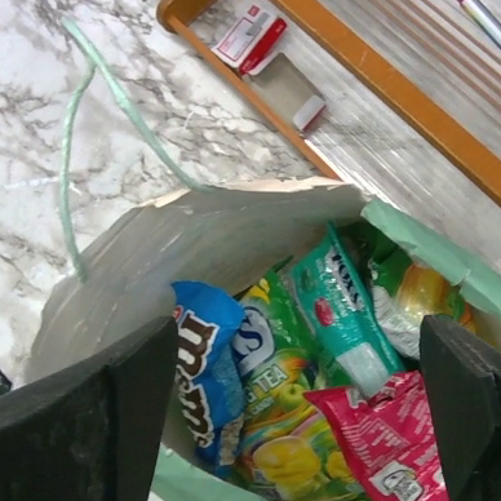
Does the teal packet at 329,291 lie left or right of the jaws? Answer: right
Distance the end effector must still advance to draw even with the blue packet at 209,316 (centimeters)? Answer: The blue packet at 209,316: 7.5 centimeters.
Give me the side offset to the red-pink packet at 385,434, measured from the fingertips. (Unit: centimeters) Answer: I'd say 3.8 centimeters right.
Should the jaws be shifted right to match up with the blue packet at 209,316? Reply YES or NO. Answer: NO
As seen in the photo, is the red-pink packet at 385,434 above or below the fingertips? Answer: The red-pink packet at 385,434 appears below the fingertips in the photo.
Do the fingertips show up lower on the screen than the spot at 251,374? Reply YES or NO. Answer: NO.
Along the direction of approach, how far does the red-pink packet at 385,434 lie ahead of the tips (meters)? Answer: 0.014 meters in the pointing direction.
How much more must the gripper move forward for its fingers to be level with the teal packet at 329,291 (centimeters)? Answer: Roughly 10.5 centimeters ahead of the tips.
